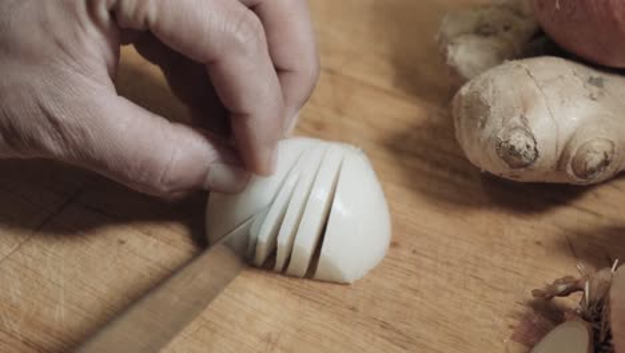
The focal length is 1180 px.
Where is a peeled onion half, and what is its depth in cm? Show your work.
Pixel: (310, 213)
Edge pixels: (207, 210), (389, 215)
Size in the image = √((389 − 207)² + (215 − 210)²) = 182 px
Physical size ≈ 6.5 cm
Depth = focal length × physical size ÷ size in the image = 1180 × 6.5 ÷ 182 = 42.1 cm
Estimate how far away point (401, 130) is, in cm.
47.8
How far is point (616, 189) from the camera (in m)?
0.460
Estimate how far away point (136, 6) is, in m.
0.378
